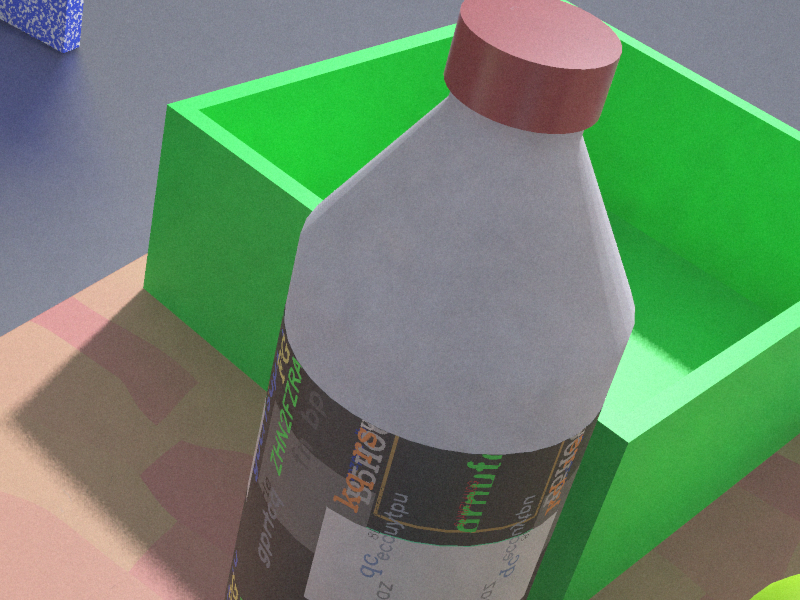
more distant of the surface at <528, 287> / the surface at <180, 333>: The surface at <180, 333>
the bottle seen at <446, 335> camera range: 253 millimeters
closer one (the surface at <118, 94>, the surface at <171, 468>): The surface at <171, 468>
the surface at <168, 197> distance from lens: 433 millimeters
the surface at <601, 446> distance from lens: 343 millimeters
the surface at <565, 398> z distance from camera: 264 millimeters
